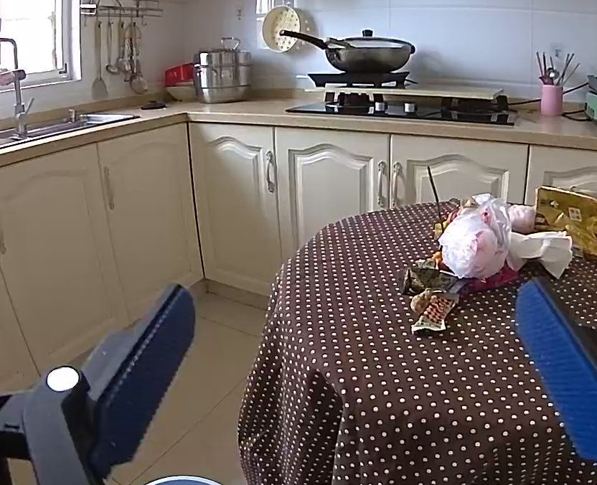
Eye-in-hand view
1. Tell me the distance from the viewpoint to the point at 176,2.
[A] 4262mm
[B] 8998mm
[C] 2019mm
[C] 2019mm
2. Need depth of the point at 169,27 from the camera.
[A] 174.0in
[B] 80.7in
[B] 80.7in
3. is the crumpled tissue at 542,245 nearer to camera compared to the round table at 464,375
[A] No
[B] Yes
[A] No
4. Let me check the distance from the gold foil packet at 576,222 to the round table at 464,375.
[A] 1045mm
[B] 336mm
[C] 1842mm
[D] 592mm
[B] 336mm
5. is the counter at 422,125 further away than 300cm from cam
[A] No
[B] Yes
[A] No
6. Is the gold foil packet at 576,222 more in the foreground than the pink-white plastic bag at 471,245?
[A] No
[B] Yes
[A] No
